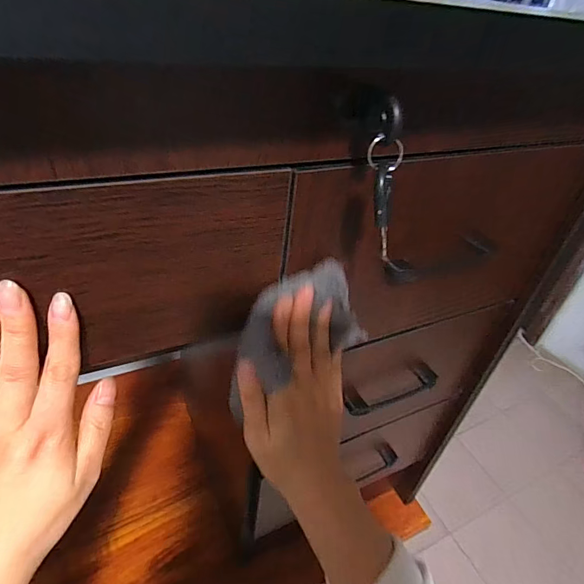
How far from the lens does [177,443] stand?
806 millimetres

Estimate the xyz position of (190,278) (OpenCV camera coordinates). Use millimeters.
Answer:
(-61, -8, 244)

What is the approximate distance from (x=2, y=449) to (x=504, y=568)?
172.4 cm

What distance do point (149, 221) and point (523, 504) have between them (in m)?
1.954

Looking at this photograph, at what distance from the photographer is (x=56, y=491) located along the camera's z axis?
8.67 inches

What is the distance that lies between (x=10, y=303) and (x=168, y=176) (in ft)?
0.319

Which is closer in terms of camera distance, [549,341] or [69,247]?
[69,247]

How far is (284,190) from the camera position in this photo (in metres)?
0.233

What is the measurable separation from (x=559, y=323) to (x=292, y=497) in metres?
2.338

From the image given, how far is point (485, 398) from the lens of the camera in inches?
71.64

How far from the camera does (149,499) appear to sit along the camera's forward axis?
27.82 inches

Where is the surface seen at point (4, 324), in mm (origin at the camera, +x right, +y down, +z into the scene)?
(-142, 16, 201)

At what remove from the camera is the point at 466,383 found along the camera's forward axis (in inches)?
21.43

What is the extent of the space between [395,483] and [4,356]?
0.716 m

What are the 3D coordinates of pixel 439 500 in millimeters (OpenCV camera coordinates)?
(516, 731, 1431)

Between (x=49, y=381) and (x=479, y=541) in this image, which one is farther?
(x=479, y=541)

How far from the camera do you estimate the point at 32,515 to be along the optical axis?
214 millimetres

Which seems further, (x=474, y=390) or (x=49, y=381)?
(x=474, y=390)

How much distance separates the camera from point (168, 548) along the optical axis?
65.6 centimetres

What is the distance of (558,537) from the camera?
1.516 metres

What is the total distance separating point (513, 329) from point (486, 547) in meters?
1.318

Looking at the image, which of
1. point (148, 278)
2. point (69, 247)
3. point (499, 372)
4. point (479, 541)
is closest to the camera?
point (69, 247)

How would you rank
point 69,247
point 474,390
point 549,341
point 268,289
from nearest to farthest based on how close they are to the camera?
point 69,247
point 268,289
point 474,390
point 549,341
